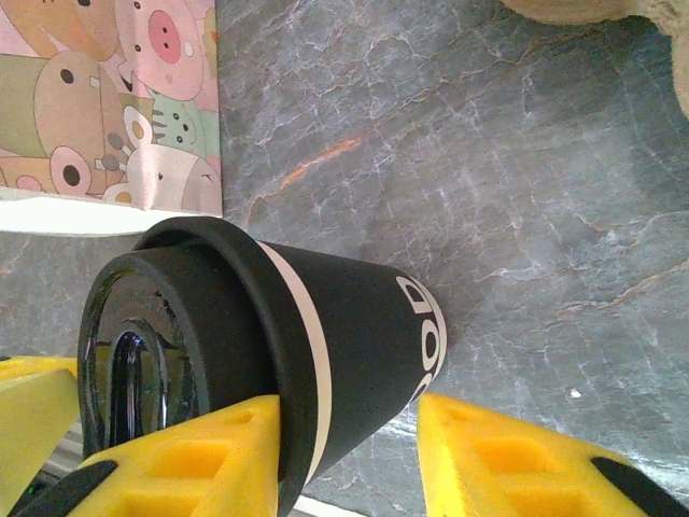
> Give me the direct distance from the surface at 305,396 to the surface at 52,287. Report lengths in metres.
0.366 m.
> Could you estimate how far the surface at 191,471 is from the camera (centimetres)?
7.2 cm.
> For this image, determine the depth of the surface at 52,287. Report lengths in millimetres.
360 mm.
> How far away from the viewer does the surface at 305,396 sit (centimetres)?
9.0 cm.
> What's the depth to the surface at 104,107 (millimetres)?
198 mm.
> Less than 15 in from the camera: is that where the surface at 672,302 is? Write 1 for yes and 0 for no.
1
